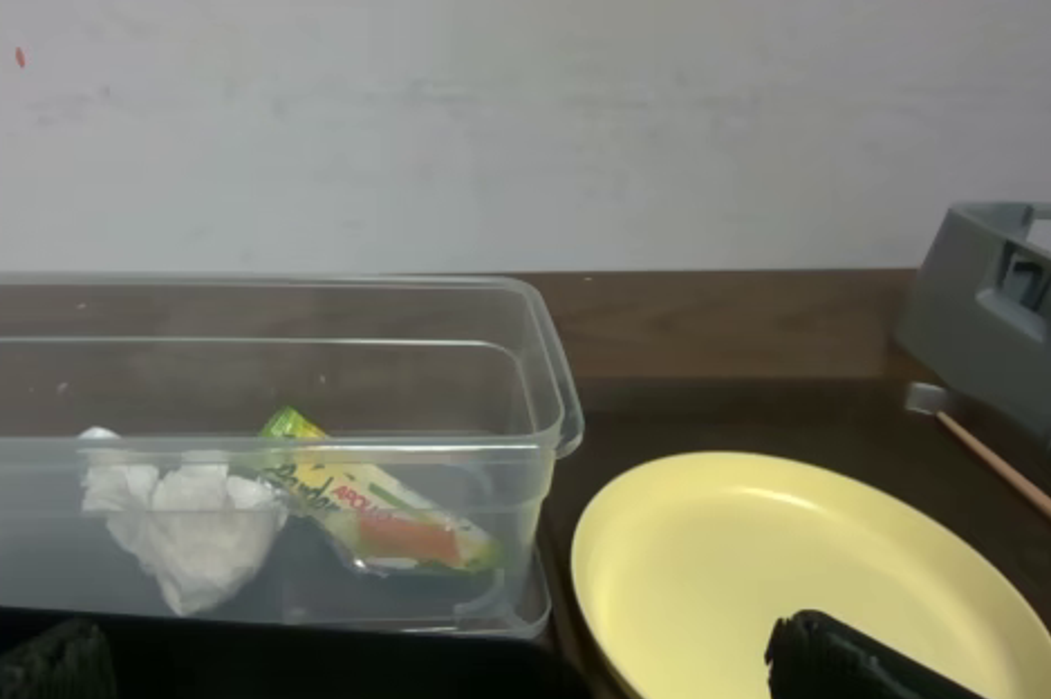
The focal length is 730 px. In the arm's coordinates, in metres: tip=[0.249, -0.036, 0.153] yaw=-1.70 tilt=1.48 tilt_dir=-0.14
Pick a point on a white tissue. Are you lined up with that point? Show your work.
White tissue: pixel (196, 518)
Going straight down, the gripper lands: below the image
Offset right in the image ~ -0.079 m
Offset up in the image ~ 0.133 m
Image right, in the arm's axes = (cos(yaw), sin(yaw)) = (cos(-1.70), sin(-1.70)) = (-0.129, -0.992)
Image up, in the arm's axes = (-sin(yaw), cos(yaw)) = (0.992, -0.129)
Move = offset right * image right + offset up * image up = -0.079 * (-0.129, -0.992) + 0.133 * (0.992, -0.129) = (0.142, 0.061) m
Target = tip + move = (0.249, -0.036) + (0.142, 0.061) = (0.391, 0.025) m
Length of the move = sqrt(0.142**2 + 0.061**2) = 0.155 m
Lined up (within 0.02 m)? 0.155 >= 0.02, so no
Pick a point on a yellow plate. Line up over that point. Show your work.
Yellow plate: pixel (729, 541)
Going straight down, the gripper lands: below the image
Offset right in the image ~ 0.148 m
Offset up in the image ~ 0.194 m
Image right, in the arm's axes = (cos(yaw), sin(yaw)) = (cos(-1.70), sin(-1.70)) = (-0.129, -0.992)
Image up, in the arm's axes = (-sin(yaw), cos(yaw)) = (0.992, -0.129)
Move = offset right * image right + offset up * image up = 0.148 * (-0.129, -0.992) + 0.194 * (0.992, -0.129) = (0.173, -0.172) m
Target = tip + move = (0.249, -0.036) + (0.173, -0.172) = (0.422, -0.208) m
Length of the move = sqrt(0.173**2 + (-0.172)**2) = 0.244 m
Already lined up (within 0.02 m)? 0.244 >= 0.02, so no
